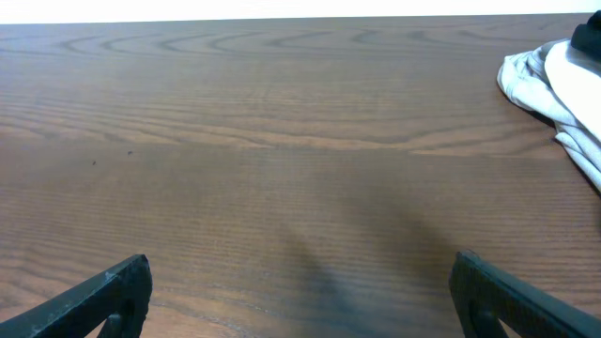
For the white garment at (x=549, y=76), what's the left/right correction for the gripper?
right: 26.6 cm
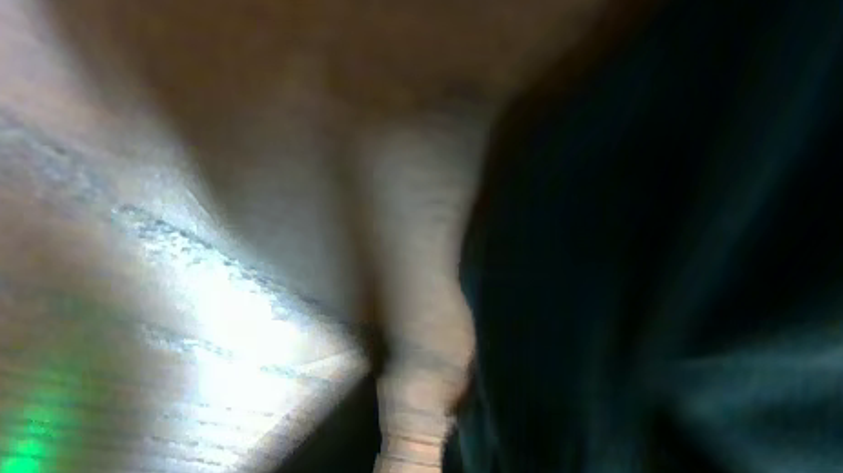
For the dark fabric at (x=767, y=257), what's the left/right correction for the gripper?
right: 3.8 cm
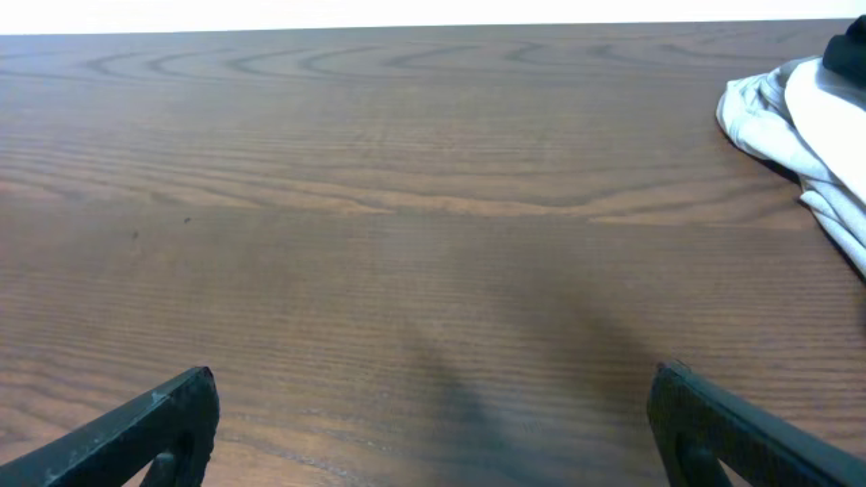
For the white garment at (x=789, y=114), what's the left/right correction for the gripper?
right: 26.6 cm
